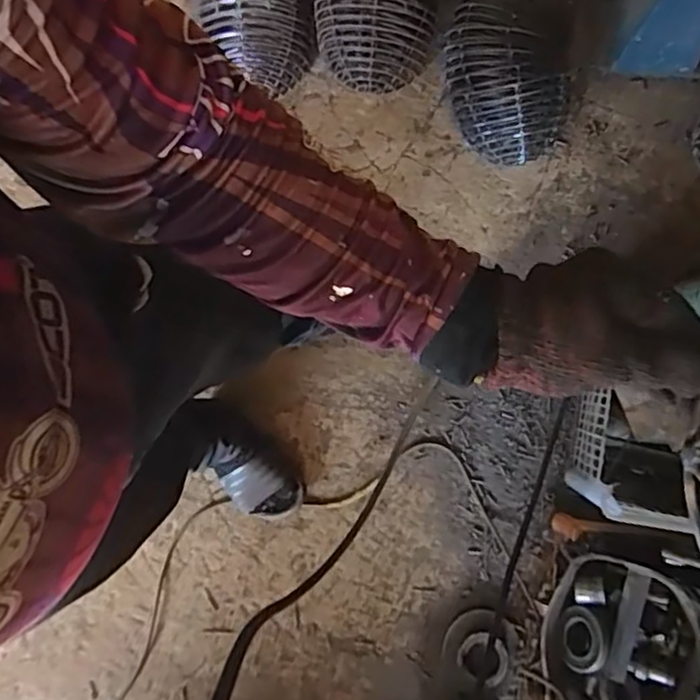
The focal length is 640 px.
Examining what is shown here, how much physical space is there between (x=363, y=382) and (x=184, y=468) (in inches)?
15.10

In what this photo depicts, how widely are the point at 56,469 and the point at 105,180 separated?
14.3 centimetres

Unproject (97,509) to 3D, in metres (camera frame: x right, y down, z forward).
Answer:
(-0.136, 0.083, 0.402)

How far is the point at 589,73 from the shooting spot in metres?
1.249

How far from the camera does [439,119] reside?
4.150 feet

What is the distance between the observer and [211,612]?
1.277m

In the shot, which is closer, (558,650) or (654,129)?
(558,650)

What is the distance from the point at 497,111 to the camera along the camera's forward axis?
1.114m

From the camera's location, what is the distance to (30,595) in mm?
369

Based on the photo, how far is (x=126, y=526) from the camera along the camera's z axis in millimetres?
974

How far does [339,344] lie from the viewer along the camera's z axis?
4.149 ft

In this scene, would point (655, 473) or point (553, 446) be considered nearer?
point (655, 473)

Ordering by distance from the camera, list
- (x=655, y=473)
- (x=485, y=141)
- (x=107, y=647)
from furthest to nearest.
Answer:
1. (x=107, y=647)
2. (x=485, y=141)
3. (x=655, y=473)

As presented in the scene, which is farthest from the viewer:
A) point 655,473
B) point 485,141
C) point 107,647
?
point 107,647

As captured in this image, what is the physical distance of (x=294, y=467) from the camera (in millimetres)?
1273

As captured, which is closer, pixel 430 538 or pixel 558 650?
pixel 558 650

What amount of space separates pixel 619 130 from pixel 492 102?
0.305m

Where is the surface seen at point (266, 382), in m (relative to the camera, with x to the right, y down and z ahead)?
(-0.150, 0.050, 1.288)

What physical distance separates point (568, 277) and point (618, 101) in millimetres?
1070

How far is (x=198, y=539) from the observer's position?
1.282 m

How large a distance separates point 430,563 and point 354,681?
23.0 centimetres

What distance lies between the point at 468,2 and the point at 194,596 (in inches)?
48.26

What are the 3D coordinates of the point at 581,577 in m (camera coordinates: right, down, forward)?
(0.377, 0.356, 1.055)
